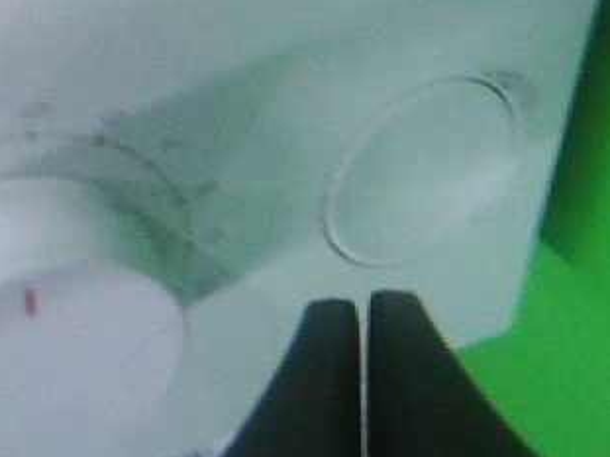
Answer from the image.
Could you estimate how far point (134, 163) is from the camera? (in millimeters)
approx. 119 millimeters
Which is at less depth: point (59, 359) or point (556, 16)?
point (59, 359)
Could you estimate how far point (106, 112) is from the camera? (in millimeters)
approx. 113 millimeters
Range to point (204, 257)? (in millimeters)
approx. 134 millimeters
What's the distance from my viewpoint to point (216, 46)? (in millimeters)
approx. 114 millimeters
Tell me the distance from the viewpoint to point (244, 104). (in millimeters)
approx. 121 millimeters
Please give distance of point (59, 359) from point (244, 104). (in millimeters)
approx. 36 millimeters
